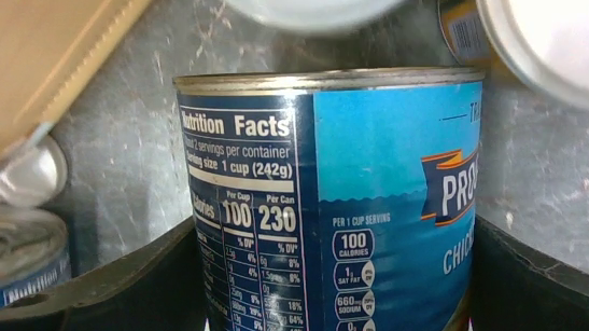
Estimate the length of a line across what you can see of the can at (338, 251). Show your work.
Actual span ≈ 6.7 cm
Endpoints: (200, 251), (471, 251)
Span in pixels = 471 - 200 = 271 px
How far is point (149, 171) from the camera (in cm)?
18.0
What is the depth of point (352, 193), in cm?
8.3
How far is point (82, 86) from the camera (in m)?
0.161
